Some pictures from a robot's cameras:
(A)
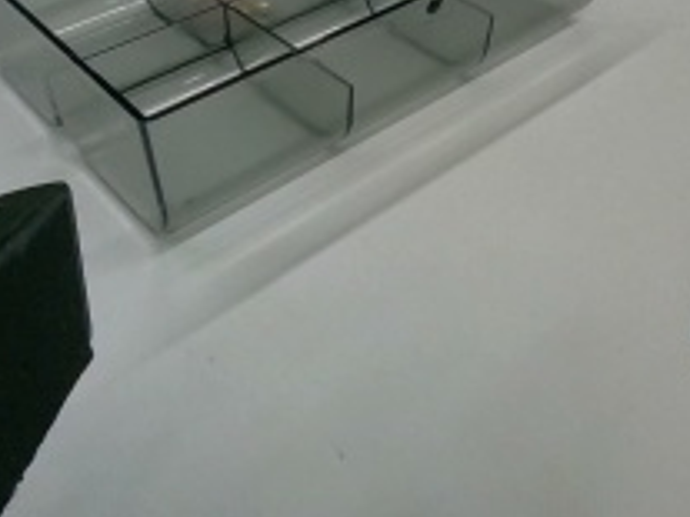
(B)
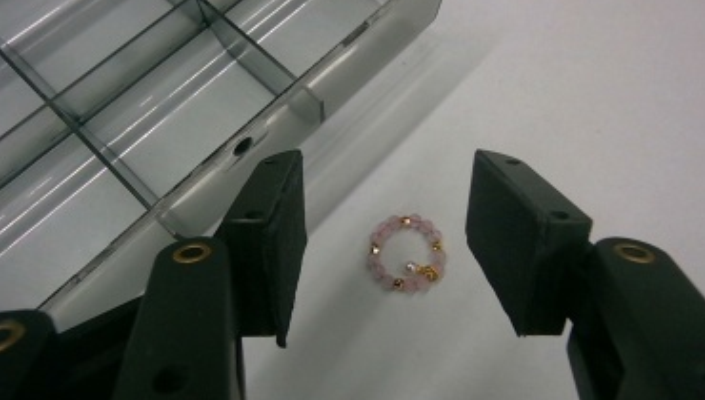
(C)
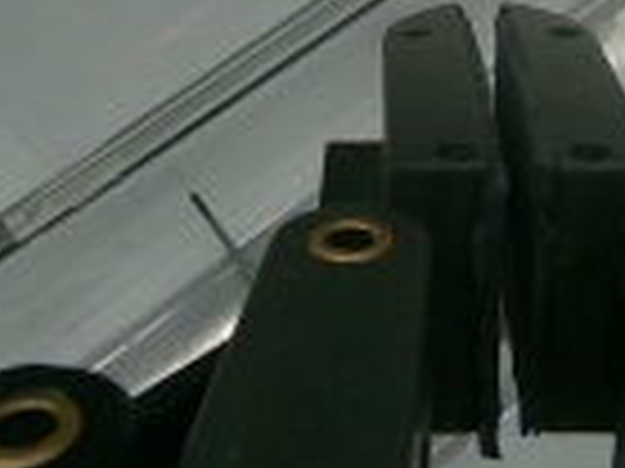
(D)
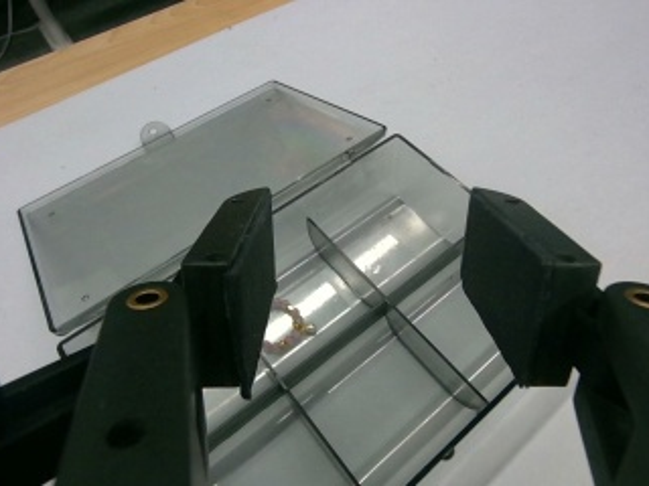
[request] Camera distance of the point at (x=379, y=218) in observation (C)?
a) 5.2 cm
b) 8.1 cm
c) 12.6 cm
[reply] b)
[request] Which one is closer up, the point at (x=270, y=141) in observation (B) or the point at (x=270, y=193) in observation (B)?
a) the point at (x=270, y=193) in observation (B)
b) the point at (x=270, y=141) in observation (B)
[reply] a)
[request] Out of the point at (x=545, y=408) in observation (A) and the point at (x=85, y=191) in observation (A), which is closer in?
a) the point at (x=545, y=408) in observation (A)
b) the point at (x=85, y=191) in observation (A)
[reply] a)
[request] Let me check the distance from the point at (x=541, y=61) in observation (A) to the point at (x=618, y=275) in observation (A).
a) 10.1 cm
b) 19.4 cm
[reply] a)
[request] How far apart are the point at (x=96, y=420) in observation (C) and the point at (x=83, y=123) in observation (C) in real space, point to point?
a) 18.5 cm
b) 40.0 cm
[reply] a)
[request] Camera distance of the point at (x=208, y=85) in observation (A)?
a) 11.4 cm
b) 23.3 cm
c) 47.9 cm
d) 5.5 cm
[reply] b)
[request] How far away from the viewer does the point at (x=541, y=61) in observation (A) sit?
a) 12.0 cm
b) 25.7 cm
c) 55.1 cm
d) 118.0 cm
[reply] b)
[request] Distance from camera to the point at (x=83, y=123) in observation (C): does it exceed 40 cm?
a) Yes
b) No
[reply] b)
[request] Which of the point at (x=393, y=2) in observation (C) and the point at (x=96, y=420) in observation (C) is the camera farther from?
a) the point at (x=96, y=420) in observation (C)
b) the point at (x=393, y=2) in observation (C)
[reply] b)
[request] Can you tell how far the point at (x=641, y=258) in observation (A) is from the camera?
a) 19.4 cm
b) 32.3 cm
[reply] a)
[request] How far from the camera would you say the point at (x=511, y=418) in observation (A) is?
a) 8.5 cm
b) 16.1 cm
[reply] b)
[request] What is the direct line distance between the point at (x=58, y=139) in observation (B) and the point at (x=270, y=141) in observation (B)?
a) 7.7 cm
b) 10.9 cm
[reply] a)
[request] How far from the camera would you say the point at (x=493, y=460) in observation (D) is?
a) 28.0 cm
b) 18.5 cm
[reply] b)
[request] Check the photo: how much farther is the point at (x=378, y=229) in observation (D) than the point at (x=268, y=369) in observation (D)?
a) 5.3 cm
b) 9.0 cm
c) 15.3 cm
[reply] a)
